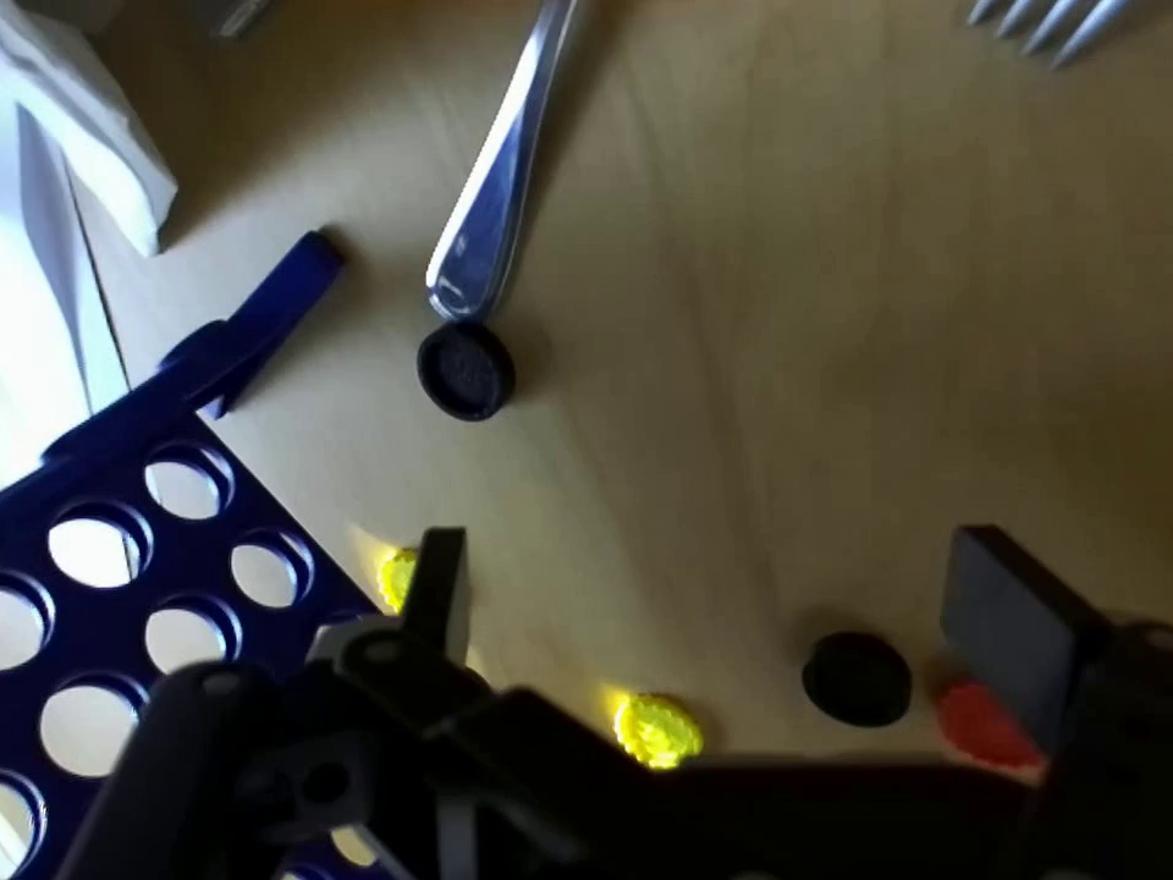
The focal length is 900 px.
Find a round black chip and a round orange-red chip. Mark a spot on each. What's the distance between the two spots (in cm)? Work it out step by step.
Round black chip: at (466, 370), depth ≈ 27.3 cm
Round orange-red chip: at (986, 726), depth ≈ 25.5 cm
Offset in the image plane ≈ 18.1 cm
Depth offset = 27.3 − 25.5 = 1.8 cm
Distance = √(offset in the image plane² + depth offset²) = √(18.1² + 1.8²) = 18.2 cm
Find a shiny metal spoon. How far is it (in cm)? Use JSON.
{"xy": [504, 191], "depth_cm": 23.8}
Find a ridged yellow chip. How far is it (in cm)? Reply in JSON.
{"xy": [657, 731], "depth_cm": 32.1}
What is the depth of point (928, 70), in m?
0.19
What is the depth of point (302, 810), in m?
0.11
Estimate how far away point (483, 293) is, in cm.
25.8
